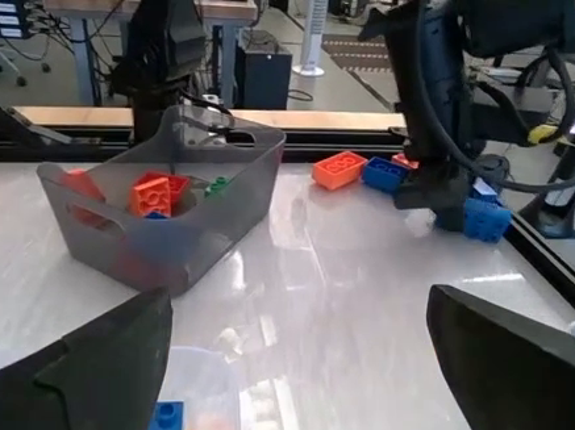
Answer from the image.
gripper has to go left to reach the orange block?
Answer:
No.
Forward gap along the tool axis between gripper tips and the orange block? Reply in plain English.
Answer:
Counting only the direction the gripper points, the orange block is ahead of the jaw tips by 0.402 metres.
